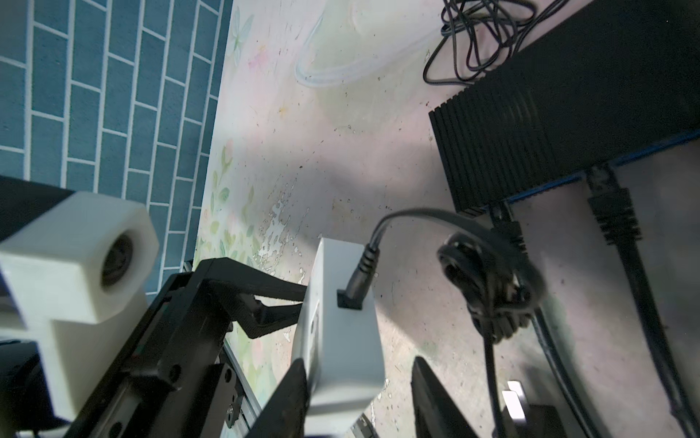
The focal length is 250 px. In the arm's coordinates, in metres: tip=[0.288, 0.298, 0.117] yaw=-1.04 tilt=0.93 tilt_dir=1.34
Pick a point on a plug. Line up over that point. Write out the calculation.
Plug: at (357, 276)
Where the gripper would land: (353, 370)
Offset right in the picture ≈ 0.007 m
Offset up in the picture ≈ 0.033 m
Picture right, in the arm's axes = (cos(yaw), sin(yaw)) = (cos(-1.04), sin(-1.04)) = (0.506, -0.862)
Picture up, in the arm's axes = (-sin(yaw), cos(yaw)) = (0.862, 0.506)
Move = offset right × picture right + offset up × picture up = 0.007 × (0.506, -0.862) + 0.033 × (0.862, 0.506) = (0.032, 0.011) m
Target = tip + move = (0.288, 0.298) + (0.032, 0.011) = (0.320, 0.309) m
Distance to move = √(0.032² + 0.011²) = 0.034 m
Lined up before moving (within 0.02 m)? 0.034 ≥ 0.02, so no
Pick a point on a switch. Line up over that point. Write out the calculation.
Switch: at (341, 341)
Where the gripper would land: (353, 370)
Offset right in the picture ≈ 0.004 m
Offset up in the picture ≈ 0.014 m
Picture right, in the arm's axes = (cos(yaw), sin(yaw)) = (cos(-1.04), sin(-1.04)) = (0.506, -0.862)
Picture up, in the arm's axes = (-sin(yaw), cos(yaw)) = (0.862, 0.506)
Move = offset right × picture right + offset up × picture up = 0.004 × (0.506, -0.862) + 0.014 × (0.862, 0.506) = (0.014, 0.004) m
Target = tip + move = (0.288, 0.298) + (0.014, 0.004) = (0.302, 0.302) m
Distance to move = √(0.014² + 0.004²) = 0.015 m
Lined up before moving (within 0.02 m)? 0.015 < 0.02, so yes
